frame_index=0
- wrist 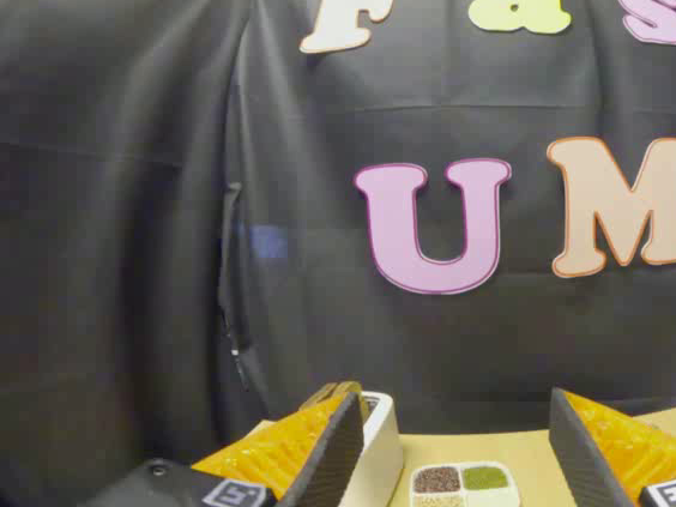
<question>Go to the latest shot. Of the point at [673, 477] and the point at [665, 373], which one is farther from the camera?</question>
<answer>The point at [665, 373].</answer>
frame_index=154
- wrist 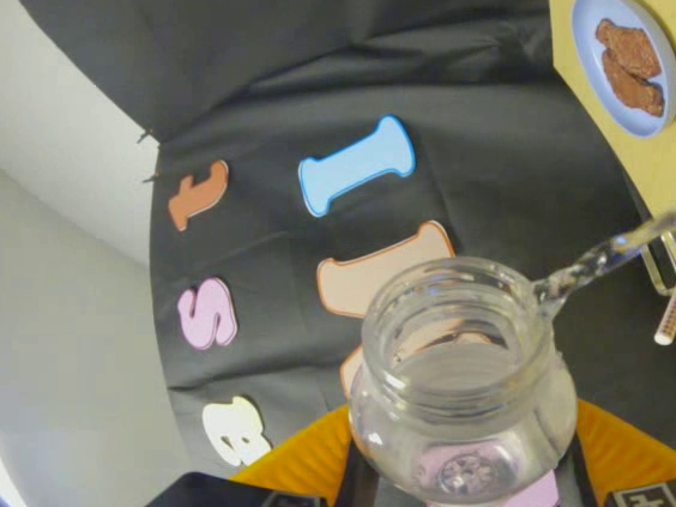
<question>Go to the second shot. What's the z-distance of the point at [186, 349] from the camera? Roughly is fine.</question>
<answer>1.11m.</answer>
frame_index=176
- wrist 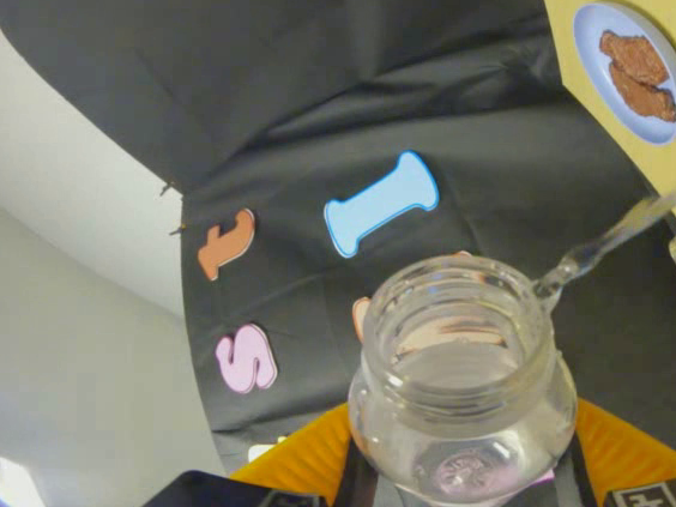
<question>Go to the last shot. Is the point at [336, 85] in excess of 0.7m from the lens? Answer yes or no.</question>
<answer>Yes.</answer>
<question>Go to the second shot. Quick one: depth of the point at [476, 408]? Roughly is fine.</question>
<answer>0.08m.</answer>
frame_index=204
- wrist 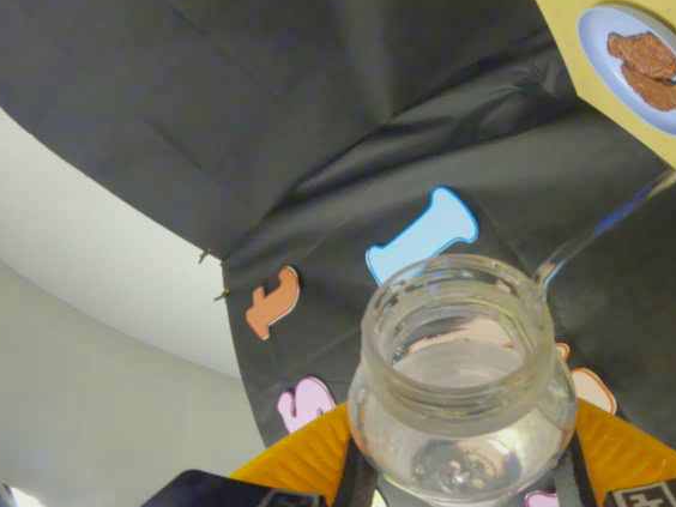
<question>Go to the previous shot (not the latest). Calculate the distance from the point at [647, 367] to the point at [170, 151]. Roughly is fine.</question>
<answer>1.39m.</answer>
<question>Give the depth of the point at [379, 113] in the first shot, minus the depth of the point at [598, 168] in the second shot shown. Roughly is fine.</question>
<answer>0.21m.</answer>
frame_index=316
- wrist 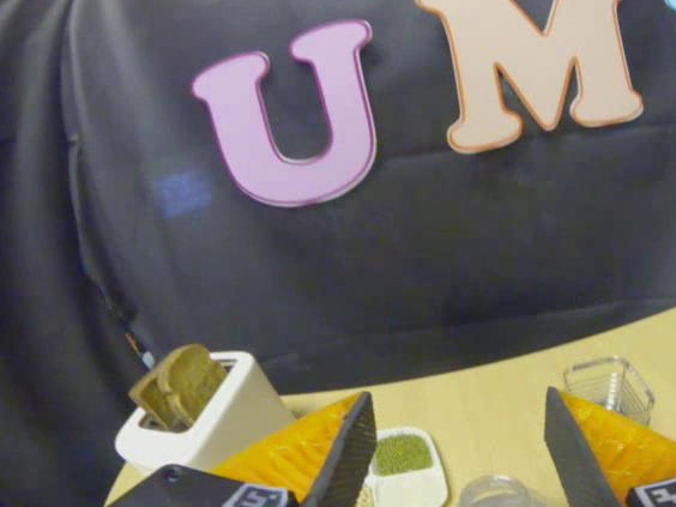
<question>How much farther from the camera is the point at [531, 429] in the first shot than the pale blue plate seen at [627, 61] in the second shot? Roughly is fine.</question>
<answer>0.44m.</answer>
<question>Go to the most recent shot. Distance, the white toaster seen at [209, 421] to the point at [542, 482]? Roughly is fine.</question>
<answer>0.33m.</answer>
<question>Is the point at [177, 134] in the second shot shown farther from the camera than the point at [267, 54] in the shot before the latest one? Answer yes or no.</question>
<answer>Yes.</answer>
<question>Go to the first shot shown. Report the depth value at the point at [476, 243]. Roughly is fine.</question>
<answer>0.74m.</answer>
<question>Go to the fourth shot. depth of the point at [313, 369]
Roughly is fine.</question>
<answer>1.08m.</answer>
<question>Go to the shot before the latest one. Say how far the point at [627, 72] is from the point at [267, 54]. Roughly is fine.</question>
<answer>0.74m.</answer>
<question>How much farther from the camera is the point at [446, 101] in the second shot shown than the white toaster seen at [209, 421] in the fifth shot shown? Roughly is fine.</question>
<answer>0.46m.</answer>
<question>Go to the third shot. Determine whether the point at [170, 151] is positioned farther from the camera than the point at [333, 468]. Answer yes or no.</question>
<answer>Yes.</answer>
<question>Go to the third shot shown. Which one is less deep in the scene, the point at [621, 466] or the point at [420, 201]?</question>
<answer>The point at [621, 466].</answer>
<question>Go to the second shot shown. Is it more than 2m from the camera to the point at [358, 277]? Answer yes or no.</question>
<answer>No.</answer>
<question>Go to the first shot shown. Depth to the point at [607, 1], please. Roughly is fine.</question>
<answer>0.60m.</answer>
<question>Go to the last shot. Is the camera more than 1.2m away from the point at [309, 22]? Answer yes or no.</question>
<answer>No.</answer>
